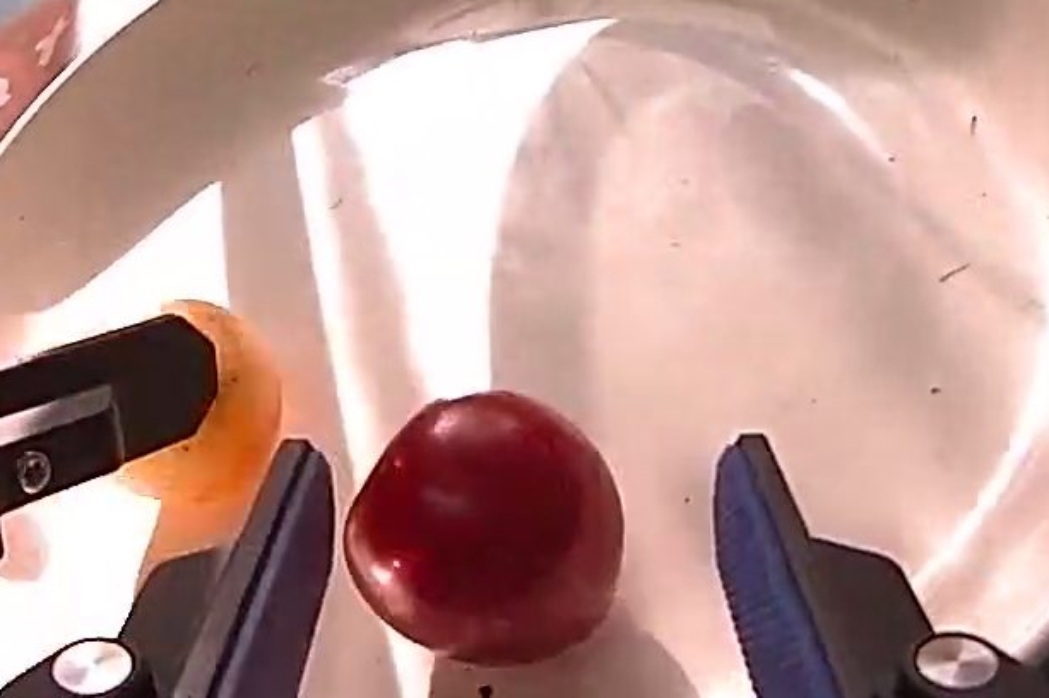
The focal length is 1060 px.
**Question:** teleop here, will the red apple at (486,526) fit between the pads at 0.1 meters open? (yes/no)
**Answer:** Yes.

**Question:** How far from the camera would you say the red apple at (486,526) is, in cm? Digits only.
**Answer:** 13.1

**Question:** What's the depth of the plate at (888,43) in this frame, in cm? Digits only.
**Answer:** 23.0

